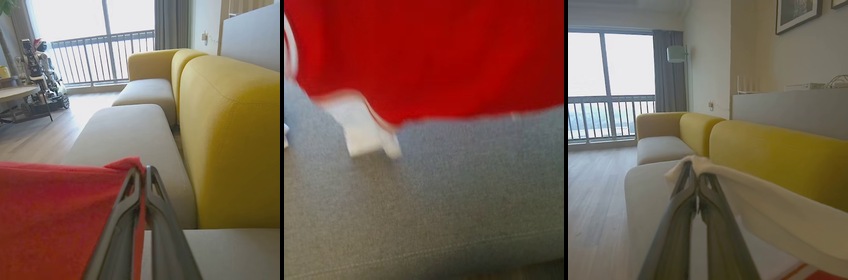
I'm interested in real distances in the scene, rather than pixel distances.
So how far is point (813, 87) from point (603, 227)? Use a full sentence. Point (813, 87) and point (603, 227) are 161 cm apart.
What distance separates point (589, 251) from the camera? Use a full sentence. Point (589, 251) is at a depth of 102 cm.
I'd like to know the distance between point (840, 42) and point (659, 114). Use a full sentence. The segment joining point (840, 42) and point (659, 114) has a length of 221 cm.
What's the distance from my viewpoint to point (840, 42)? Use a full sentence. The z-distance from the camera to point (840, 42) is 116 cm.
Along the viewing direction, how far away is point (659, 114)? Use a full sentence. Seen from the camera, point (659, 114) lies at a depth of 278 cm.
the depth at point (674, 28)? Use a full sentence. Seen from the camera, point (674, 28) lies at a depth of 347 cm.
